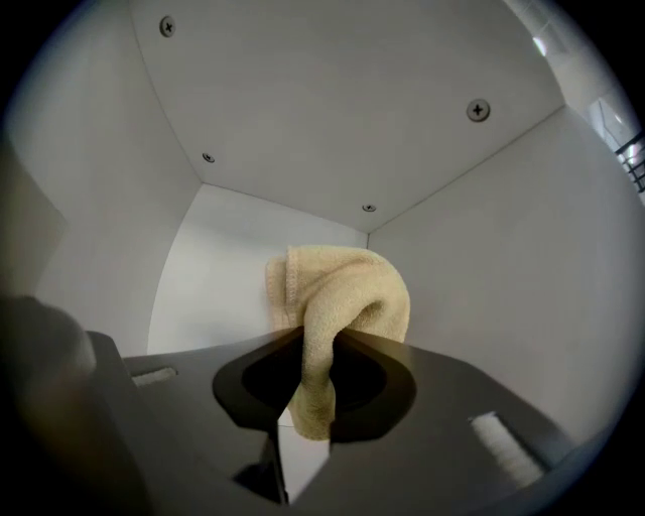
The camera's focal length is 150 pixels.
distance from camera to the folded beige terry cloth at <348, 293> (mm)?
roughly 93mm

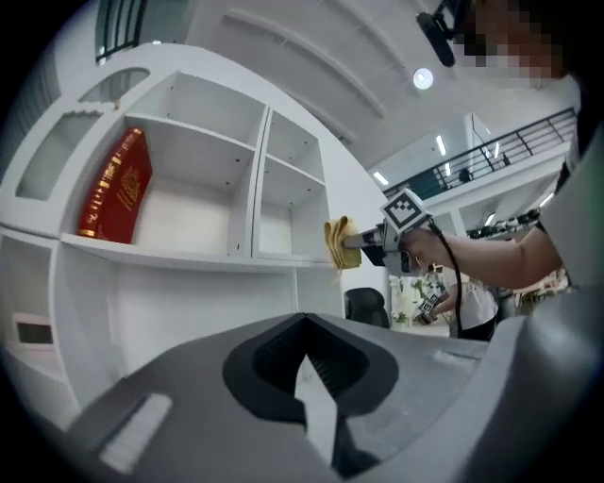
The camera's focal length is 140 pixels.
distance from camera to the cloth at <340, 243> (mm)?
roughly 342mm

